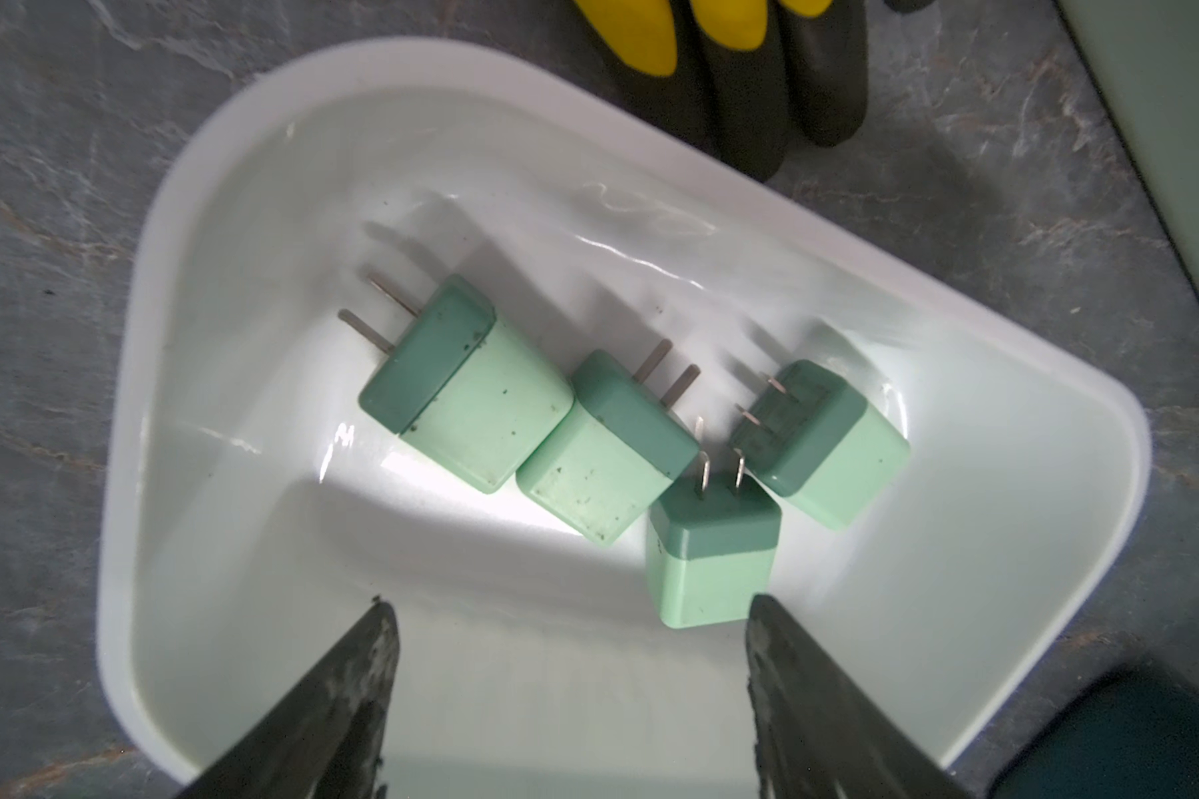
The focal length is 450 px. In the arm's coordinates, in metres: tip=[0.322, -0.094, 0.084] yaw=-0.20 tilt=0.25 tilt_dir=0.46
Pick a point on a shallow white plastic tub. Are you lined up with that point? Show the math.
Shallow white plastic tub: at (543, 639)
Going straight down, the gripper lands at: (524, 477)
Offset right in the picture: about 0.005 m
Offset up in the picture: about -0.063 m
Picture right, in the arm's axes = (cos(yaw), sin(yaw)) = (cos(-0.20), sin(-0.20)) = (0.980, -0.199)
Picture up, in the arm's axes = (-sin(yaw), cos(yaw)) = (0.199, 0.980)
Move = offset right * picture right + offset up * picture up = 0.005 * (0.980, -0.199) + (-0.063) * (0.199, 0.980) = (-0.008, -0.063) m
Target = tip + move = (0.322, -0.094) + (-0.008, -0.063) = (0.314, -0.157) m
Length of the move = sqrt((-0.008)^2 + (-0.063)^2) = 0.064 m
Lined up (within 0.02 m)? 0.064 >= 0.02, so no
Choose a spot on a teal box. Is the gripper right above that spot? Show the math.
Teal box: at (823, 451)
Going straight down, the gripper lands at: (524, 477)
Offset right in the picture: about 0.094 m
Offset up in the picture: about 0.015 m
Picture right, in the arm's axes = (cos(yaw), sin(yaw)) = (cos(-0.20), sin(-0.20)) = (0.980, -0.199)
Picture up, in the arm's axes = (-sin(yaw), cos(yaw)) = (0.199, 0.980)
Move = offset right * picture right + offset up * picture up = 0.094 * (0.980, -0.199) + 0.015 * (0.199, 0.980) = (0.095, -0.004) m
Target = tip + move = (0.322, -0.094) + (0.095, -0.004) = (0.417, -0.098) m
Length of the move = sqrt(0.095^2 + (-0.004)^2) = 0.095 m
Lined up (within 0.02 m)? 0.095 >= 0.02, so no
